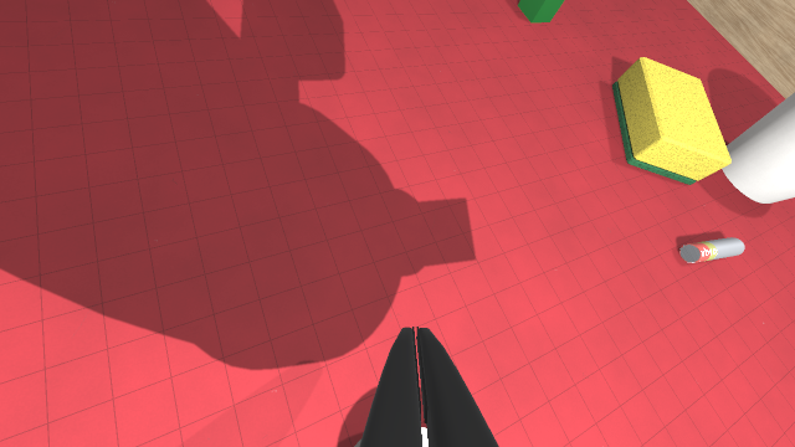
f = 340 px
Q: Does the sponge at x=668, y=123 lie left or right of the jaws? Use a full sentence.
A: Aligning the TCP with the sponge at x=668, y=123 requires a shift to the right.
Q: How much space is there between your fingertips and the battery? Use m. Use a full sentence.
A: The gap from the gripper tips to the battery is around 0.251 meters.
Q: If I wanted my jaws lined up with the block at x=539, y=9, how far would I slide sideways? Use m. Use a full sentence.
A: Measured sideways from the fingers, the position of the block at x=539, y=9 is 0.133 meters right.
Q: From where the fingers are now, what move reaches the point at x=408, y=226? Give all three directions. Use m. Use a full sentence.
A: Relative to the gripper's fingertips, the point at x=408, y=226 is positioned 0.000 meters left, 0.019 meters up and 0.087 meters forward.
